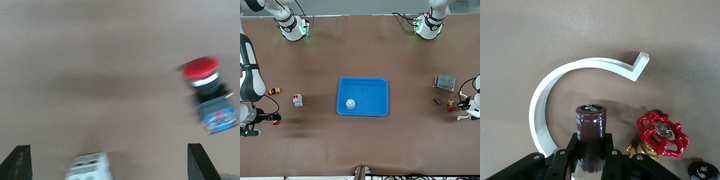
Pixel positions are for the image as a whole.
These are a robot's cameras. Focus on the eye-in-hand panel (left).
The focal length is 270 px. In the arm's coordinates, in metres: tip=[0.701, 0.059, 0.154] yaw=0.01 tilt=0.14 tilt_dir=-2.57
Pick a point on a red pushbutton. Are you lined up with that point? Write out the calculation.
Red pushbutton: pixel (211, 93)
Spot straight below the gripper: (131, 77)
Gap right in the image ≈ 0.087 m
Gap up in the image ≈ -0.009 m
Image right, in the arm's axes = (cos(yaw), sin(yaw)) = (cos(0.01), sin(0.01)) = (1.000, 0.010)
Image up, in the arm's axes = (-sin(yaw), cos(yaw)) = (-0.010, 1.000)
Move = gap right * image right + gap up * image up = 0.087 * (1.000, 0.010) + (-0.009) * (-0.010, 1.000) = (0.087, -0.008) m
Target = tip + move = (0.701, 0.059) + (0.087, -0.008) = (0.788, 0.051) m
Length of the move = sqrt(0.087^2 + (-0.008)^2) = 0.087 m
Lined up (within 0.02 m)? 0.087 >= 0.02, so no
